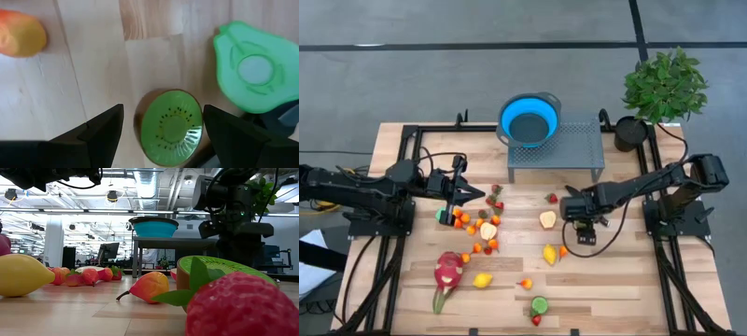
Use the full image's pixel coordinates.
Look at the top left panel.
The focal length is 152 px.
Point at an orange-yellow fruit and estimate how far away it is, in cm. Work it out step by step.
Location: (21, 34)
Endpoints: (23, 13), (23, 56)
Size in pixels = 56 - 13 = 43 px
Physical size ≈ 2.8 cm
Depth = focal length * physical size / size in pixels = 152 * 2.8 / 43 = 9.9 cm
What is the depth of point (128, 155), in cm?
13.7
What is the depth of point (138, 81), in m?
0.120
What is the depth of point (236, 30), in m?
0.094
